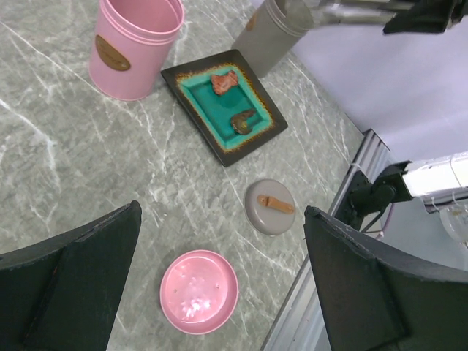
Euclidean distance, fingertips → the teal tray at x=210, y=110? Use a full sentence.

The gap from the gripper tips to the teal tray at x=210, y=110 is around 42.5 centimeters.

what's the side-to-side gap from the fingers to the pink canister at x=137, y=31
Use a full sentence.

The left-right offset of the pink canister at x=137, y=31 with respect to the end effector is 11.5 centimeters to the left.

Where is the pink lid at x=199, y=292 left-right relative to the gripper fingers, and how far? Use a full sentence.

The TCP must translate sideways to align with the pink lid at x=199, y=292, by 4.4 centimeters to the left.

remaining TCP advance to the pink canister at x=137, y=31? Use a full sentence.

Ignoring sideways offset, the pink canister at x=137, y=31 is ahead of the fingertips along the tool axis by 27.6 centimeters.

